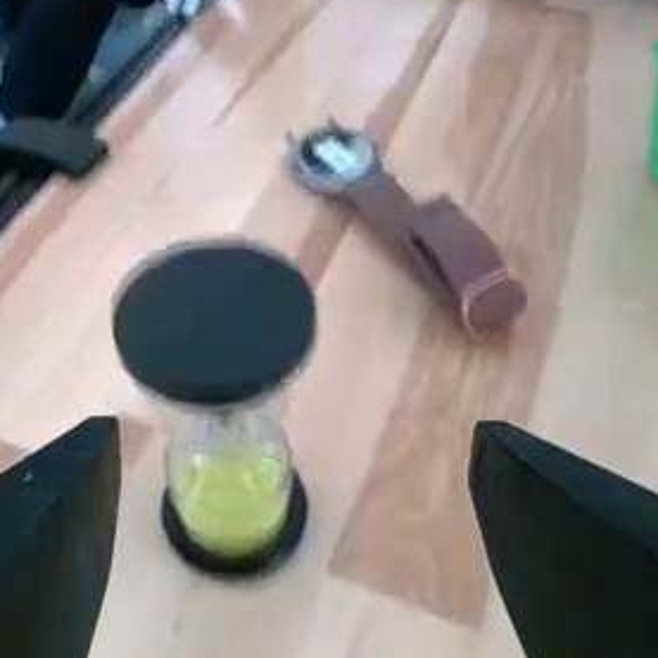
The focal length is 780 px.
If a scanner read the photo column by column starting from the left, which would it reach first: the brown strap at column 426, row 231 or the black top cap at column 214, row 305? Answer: the black top cap
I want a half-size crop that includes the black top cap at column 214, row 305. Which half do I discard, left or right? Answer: right
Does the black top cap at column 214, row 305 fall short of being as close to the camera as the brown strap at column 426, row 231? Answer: no
